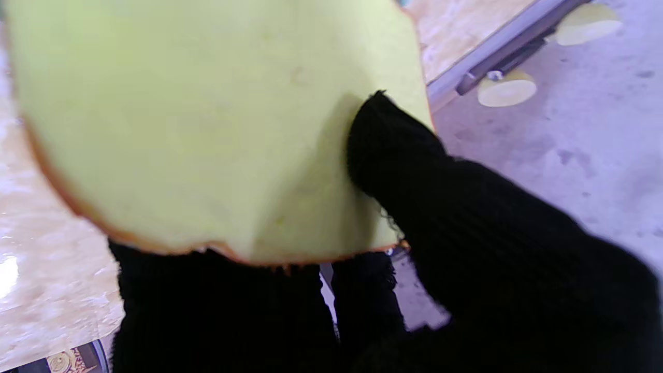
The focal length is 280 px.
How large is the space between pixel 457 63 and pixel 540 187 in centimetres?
13.5

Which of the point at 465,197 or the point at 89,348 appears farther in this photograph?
the point at 89,348

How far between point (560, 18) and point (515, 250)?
1.029 feet

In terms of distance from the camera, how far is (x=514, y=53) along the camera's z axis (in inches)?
10.09

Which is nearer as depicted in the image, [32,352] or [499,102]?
[499,102]

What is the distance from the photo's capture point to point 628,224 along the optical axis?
223mm

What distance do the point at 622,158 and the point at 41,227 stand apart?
1.420 feet

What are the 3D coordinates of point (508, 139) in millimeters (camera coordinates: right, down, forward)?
(177, -43, 263)

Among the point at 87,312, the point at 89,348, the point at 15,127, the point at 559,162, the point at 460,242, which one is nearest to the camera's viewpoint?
the point at 460,242

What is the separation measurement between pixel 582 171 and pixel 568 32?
12.6 centimetres

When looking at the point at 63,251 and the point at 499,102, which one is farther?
the point at 499,102

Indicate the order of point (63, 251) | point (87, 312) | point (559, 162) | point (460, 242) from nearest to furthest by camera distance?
point (460, 242), point (63, 251), point (559, 162), point (87, 312)

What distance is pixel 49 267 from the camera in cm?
21.3

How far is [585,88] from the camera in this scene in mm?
247

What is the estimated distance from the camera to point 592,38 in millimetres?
249

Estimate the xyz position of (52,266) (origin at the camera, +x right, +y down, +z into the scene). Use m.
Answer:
(-0.204, 0.062, 0.214)

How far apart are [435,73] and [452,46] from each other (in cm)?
2.8

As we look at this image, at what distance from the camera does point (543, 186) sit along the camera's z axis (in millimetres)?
248

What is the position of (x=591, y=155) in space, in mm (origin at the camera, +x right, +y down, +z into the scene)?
(233, -25, 239)

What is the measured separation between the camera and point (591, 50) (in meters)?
0.25

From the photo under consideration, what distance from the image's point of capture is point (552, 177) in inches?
9.70

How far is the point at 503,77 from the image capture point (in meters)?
0.26

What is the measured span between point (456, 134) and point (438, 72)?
6.2 centimetres
